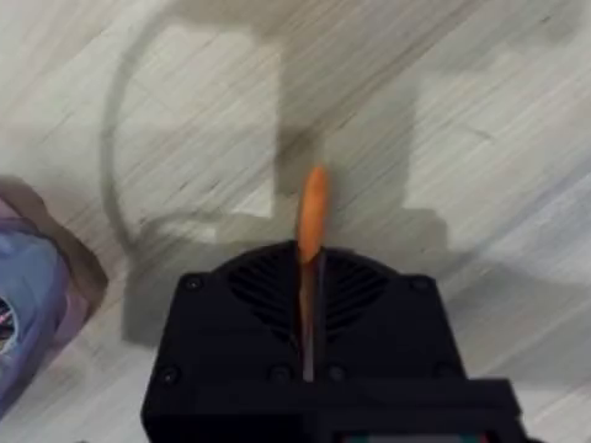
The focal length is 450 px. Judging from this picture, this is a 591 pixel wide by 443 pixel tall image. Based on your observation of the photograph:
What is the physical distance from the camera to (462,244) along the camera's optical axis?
21.3cm

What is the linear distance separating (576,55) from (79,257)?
0.24 metres

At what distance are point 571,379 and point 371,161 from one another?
0.16 m

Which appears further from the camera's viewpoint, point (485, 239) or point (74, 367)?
point (74, 367)

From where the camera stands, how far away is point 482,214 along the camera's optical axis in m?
0.21

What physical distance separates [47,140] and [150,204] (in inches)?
2.07

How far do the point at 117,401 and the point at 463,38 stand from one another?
243mm

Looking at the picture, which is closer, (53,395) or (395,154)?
(395,154)

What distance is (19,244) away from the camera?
0.18 meters

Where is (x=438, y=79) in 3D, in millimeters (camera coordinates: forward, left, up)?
(193, -62, 62)

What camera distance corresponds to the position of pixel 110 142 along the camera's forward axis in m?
0.20

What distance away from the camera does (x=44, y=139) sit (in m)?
0.20

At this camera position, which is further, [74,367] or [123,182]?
[74,367]

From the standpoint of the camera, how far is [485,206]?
8.19 inches

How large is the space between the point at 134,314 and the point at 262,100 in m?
0.12

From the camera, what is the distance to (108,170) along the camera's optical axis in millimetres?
206

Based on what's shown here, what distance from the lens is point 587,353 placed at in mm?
229

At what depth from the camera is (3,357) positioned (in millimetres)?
164

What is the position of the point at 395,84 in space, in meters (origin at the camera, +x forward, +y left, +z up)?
(0.194, -0.044, 0.060)

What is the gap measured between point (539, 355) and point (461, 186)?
101 mm

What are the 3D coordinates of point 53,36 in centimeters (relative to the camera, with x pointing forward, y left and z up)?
(19.1, 10.2, 7.9)
